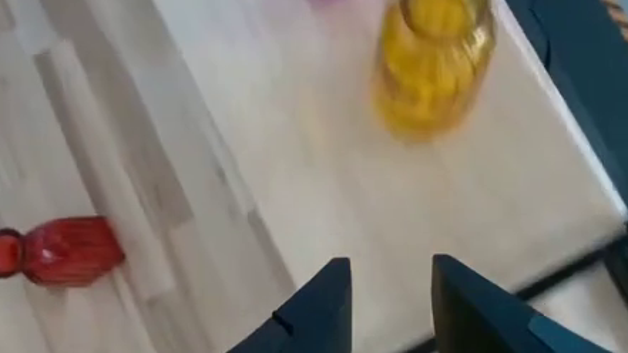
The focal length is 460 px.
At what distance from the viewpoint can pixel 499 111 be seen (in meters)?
0.286

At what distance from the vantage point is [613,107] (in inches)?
47.05

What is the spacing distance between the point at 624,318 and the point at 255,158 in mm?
354

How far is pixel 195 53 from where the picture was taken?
319 mm

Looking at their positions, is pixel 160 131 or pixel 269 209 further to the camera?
pixel 160 131

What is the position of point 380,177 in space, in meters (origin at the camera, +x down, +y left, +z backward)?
(0.001, -0.043, -0.289)

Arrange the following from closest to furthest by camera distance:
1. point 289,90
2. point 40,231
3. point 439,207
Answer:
1. point 439,207
2. point 289,90
3. point 40,231

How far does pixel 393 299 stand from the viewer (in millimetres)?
275

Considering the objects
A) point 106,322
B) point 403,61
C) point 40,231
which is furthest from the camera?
point 106,322

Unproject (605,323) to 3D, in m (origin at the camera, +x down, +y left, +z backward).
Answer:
(0.132, -0.262, -0.388)

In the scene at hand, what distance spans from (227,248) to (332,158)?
0.636 feet

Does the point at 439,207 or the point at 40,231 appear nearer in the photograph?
the point at 439,207

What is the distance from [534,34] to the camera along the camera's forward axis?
0.813m

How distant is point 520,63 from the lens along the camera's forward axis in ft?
0.949

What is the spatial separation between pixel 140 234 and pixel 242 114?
216mm

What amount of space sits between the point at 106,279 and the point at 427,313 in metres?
0.326

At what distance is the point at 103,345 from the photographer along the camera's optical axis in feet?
1.457

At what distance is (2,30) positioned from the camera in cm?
51.2

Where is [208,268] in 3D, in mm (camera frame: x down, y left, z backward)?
(88, 99, -443)

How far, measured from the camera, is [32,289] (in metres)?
0.462

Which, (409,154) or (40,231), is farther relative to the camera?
(40,231)

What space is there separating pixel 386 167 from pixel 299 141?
58mm

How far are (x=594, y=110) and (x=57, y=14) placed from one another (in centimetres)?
123.6
